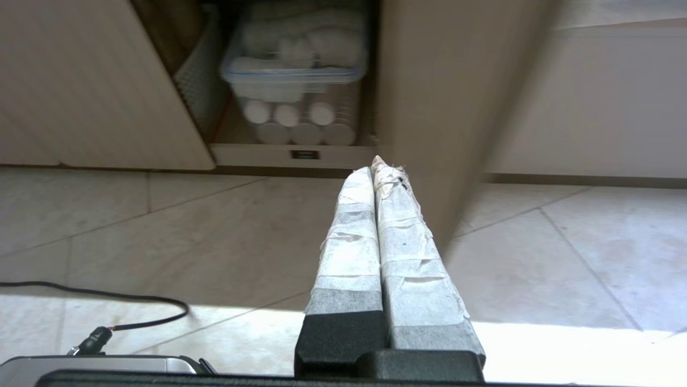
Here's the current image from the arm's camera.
> Next: pixel (114,160) or the cup bin at (295,65), which is closer to the camera?
The cup bin at (295,65)
> Estimate the true distance between the cup bin at (295,65) and pixel (62,93).
Around 47.8 centimetres
> Along the viewing direction, how far away is pixel (80,143)?
Around 82.6 centimetres
> I'd like to know how much farther pixel (561,242) is than pixel (501,359) from where the camera is.
Around 13.8 centimetres
